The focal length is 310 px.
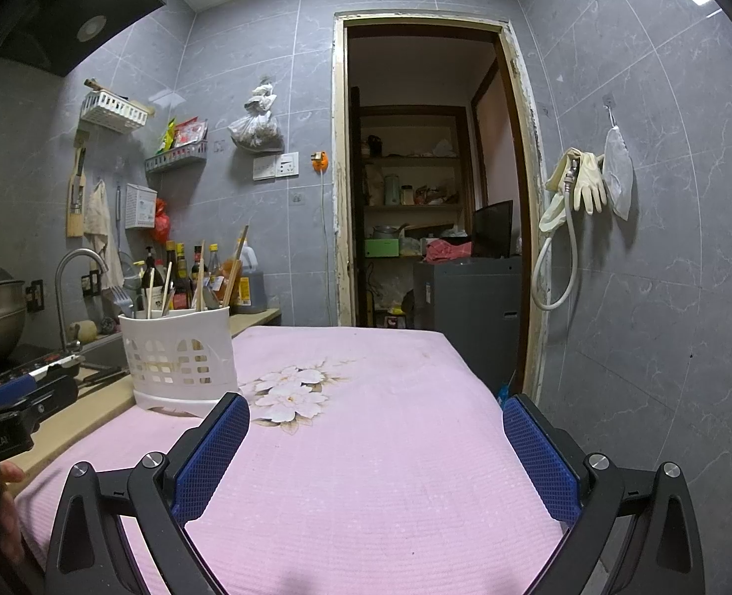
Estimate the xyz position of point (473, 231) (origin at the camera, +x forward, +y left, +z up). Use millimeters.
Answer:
(1777, -659, 413)

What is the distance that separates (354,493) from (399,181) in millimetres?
2261

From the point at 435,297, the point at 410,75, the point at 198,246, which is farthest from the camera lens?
the point at 410,75

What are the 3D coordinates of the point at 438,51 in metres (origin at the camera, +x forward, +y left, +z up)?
(1.518, -0.472, 1.658)

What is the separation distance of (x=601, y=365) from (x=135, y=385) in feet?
3.724

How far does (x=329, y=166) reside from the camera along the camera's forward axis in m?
0.966

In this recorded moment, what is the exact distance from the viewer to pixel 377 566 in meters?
0.130

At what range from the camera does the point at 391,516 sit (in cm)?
17.5

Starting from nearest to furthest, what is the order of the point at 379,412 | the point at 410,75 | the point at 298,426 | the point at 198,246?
the point at 298,426 < the point at 379,412 < the point at 198,246 < the point at 410,75

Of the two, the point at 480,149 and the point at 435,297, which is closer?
the point at 435,297

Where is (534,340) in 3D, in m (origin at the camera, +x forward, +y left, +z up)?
(1.023, -0.636, -0.160)

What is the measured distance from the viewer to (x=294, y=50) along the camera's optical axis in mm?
894

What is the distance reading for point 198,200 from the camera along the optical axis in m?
1.001

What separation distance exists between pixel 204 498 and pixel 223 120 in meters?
1.265

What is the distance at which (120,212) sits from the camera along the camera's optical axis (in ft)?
2.580

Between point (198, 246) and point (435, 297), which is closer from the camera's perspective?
point (198, 246)

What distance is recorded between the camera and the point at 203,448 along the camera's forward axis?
74mm

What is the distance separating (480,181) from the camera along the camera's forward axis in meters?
1.982

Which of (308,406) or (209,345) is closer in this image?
(209,345)

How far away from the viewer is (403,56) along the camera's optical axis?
163.5 centimetres

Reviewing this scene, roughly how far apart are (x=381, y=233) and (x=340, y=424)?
6.422ft

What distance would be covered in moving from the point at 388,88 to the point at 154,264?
207.9cm

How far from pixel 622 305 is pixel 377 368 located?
73.6 cm
